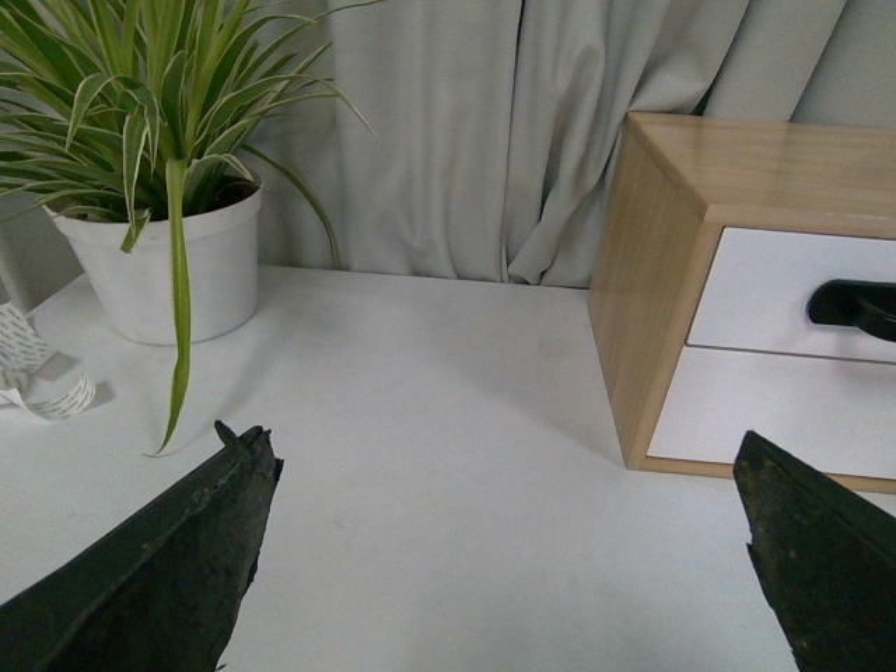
### lateral/vertical alignment correction for the striped-leaf plant near column 135, row 101
A) 20.1 cm to the left and 2.8 cm down B) 20.1 cm to the right and 2.8 cm up C) 20.1 cm to the right and 2.8 cm down D) 20.1 cm to the left and 2.8 cm up
D

### How far should the hand move laterally to line up with the black handle near column 860, row 304?
A) 22.2 cm to the right B) 22.2 cm to the left
A

### How far past the fingertips, in the pointing direction, is the striped-leaf plant near column 135, row 101?
A) 49.6 cm B) 29.2 cm C) 10.2 cm D) 17.2 cm
B

### gripper pushed 10 cm where it points... still short of the black handle near column 860, row 304?
A) Yes B) No
A

